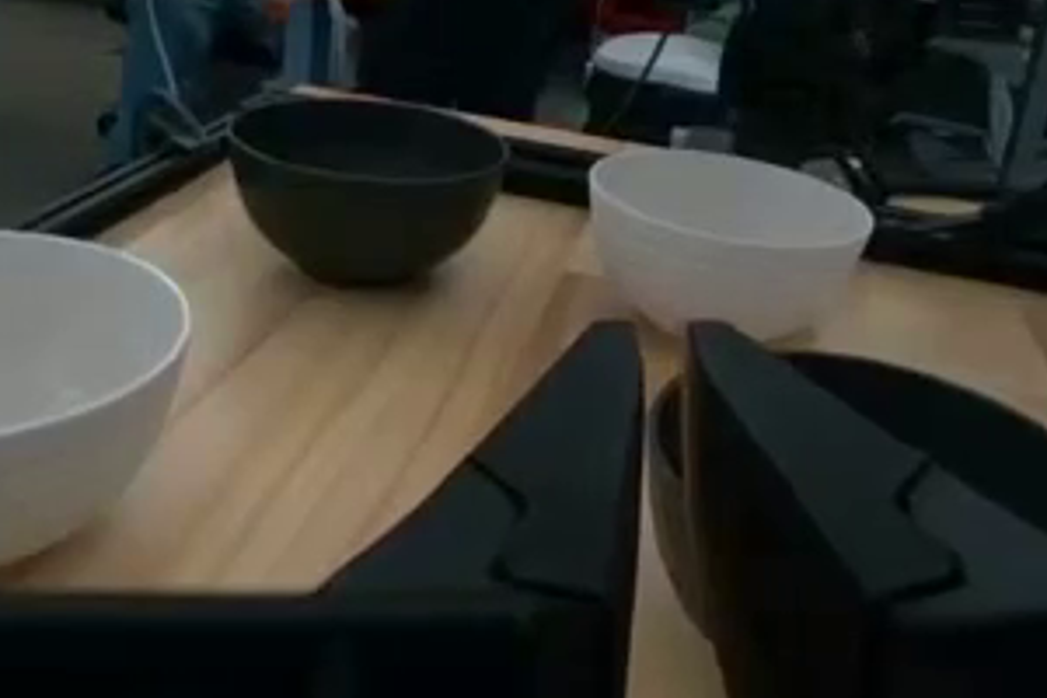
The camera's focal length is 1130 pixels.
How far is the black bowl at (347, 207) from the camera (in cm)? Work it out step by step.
Real size: about 12.9 cm
Edges: (242, 193), (493, 193)
Size in the image = 493 - 242 = 251 px
Depth = focal length * real size / size in the image = 1130 * 12.9 / 251 = 58.1 cm
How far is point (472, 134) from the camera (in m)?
0.681
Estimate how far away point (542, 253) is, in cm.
70.0
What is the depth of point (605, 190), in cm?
63.7
